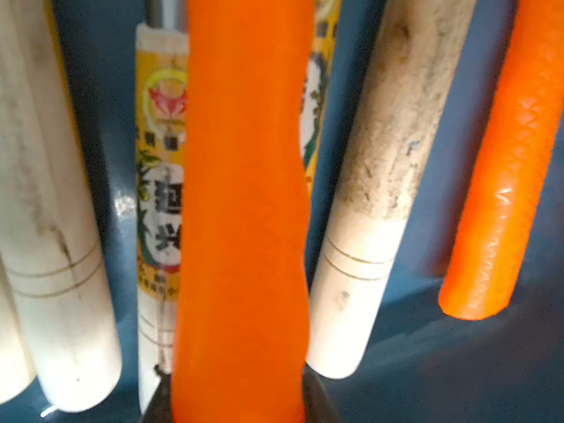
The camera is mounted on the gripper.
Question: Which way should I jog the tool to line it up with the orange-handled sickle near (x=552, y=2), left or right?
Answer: right

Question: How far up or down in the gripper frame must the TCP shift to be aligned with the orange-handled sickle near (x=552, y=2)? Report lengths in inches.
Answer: up 3.2 inches

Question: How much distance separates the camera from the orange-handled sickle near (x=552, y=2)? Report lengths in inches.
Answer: 4.2 inches

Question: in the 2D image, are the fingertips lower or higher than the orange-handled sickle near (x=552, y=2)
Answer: lower

